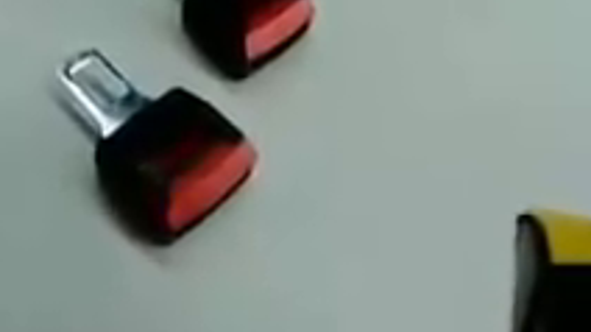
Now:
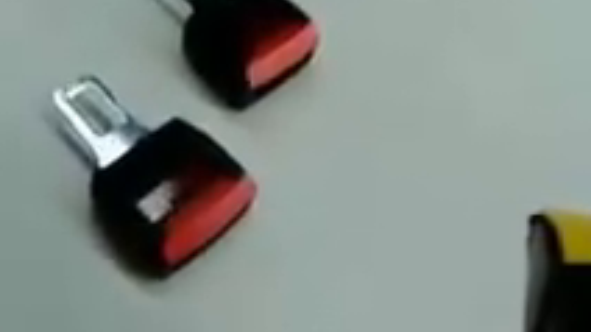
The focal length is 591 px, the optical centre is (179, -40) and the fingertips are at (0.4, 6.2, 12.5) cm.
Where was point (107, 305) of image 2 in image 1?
[112, 273]
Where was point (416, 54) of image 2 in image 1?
[410, 26]
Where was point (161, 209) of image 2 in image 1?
[164, 177]
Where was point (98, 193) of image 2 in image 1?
[102, 163]
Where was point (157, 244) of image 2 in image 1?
[161, 211]
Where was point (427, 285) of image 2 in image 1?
[425, 253]
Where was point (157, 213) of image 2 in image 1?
[160, 180]
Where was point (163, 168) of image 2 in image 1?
[165, 137]
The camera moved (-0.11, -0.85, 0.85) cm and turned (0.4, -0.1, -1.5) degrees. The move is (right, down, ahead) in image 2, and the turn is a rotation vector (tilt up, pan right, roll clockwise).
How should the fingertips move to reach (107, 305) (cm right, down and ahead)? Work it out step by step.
Same point in image 1: (112, 273)
Lens distortion: too large to triangulate
Depth: about 18.8 cm
Right of the camera: about -2.6 cm
Down from the camera: about 12.6 cm
From the fingertips = (right, down, depth) - fingertips = (-2.6, 12.6, 18.8) - (0.4, 6.2, 12.5) = (-3.0, 6.4, 6.3) cm
Between the fingers? no
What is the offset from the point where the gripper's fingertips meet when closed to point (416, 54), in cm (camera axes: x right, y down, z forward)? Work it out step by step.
Same point in image 1: (410, 26)
Lens distortion: too large to triangulate
Depth: about 29.4 cm
Right of the camera: about 12.6 cm
Down from the camera: about 5.0 cm
From the fingertips = (right, down, depth) - fingertips = (12.6, 5.0, 29.4) - (0.4, 6.2, 12.5) = (12.2, -1.2, 16.9) cm
Between the fingers? no
